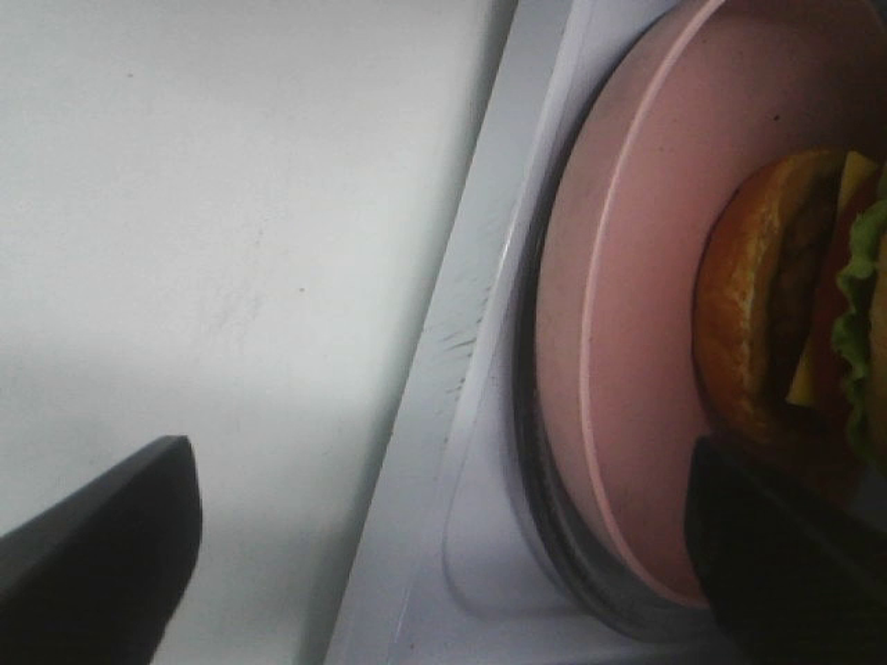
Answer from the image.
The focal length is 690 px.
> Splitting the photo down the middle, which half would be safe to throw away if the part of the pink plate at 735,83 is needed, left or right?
Left.
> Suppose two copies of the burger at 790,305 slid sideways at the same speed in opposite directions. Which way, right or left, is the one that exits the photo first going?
Right.
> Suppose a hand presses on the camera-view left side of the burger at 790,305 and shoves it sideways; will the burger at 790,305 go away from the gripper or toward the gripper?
Away from the gripper.
